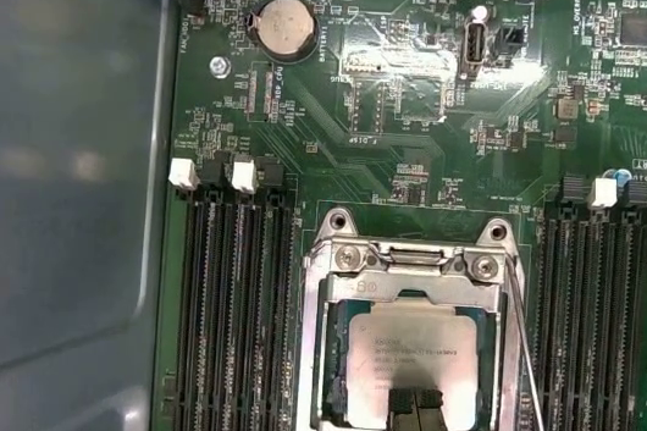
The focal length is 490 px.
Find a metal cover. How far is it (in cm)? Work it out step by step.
Position in the image: (413, 343)
Endpoints: (347, 363), (477, 365)
Span in the image = √((477 − 347)² + (365 − 363)²) = 130 px
Actual span ≈ 4.3 cm
Distance from the camera = focal length × actual span / span in the image = 490 × 4.3 / 130 = 16.2 cm
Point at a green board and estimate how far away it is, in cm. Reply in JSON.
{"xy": [375, 126], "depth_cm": 17.0}
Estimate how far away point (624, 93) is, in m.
0.168
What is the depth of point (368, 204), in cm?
17.0
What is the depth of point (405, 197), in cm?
17.0
